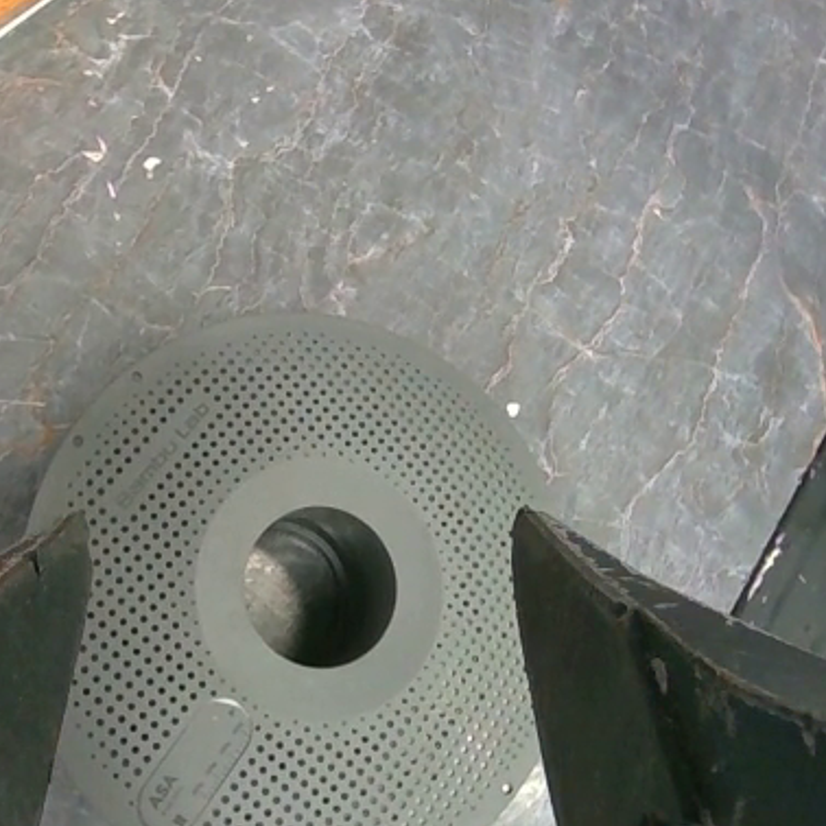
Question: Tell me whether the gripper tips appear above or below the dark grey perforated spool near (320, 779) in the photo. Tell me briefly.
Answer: In the photo, the gripper tips are above the dark grey perforated spool near (320, 779).

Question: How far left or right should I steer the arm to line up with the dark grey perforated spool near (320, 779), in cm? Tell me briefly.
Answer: About 0.5 centimetres to the right, I think.

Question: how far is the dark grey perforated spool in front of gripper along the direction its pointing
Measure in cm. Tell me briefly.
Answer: 1.1 centimetres from the fingertips.

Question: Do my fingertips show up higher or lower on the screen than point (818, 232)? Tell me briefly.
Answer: In the camera image, the fingertips appear lower than point (818, 232).

